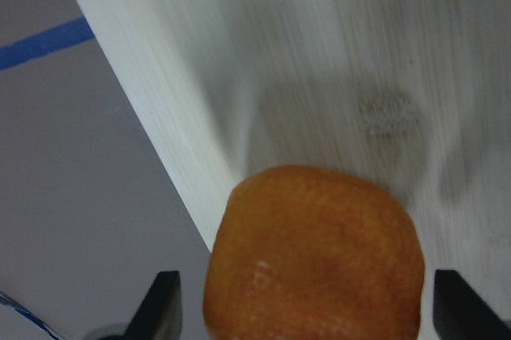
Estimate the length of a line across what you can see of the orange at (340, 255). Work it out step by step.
Actual span ≈ 6.9 cm
Edges: (211, 255), (422, 255)
Apparent span = 422 - 211 = 211 px
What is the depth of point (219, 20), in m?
0.14
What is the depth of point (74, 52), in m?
0.18
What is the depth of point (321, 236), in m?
0.12
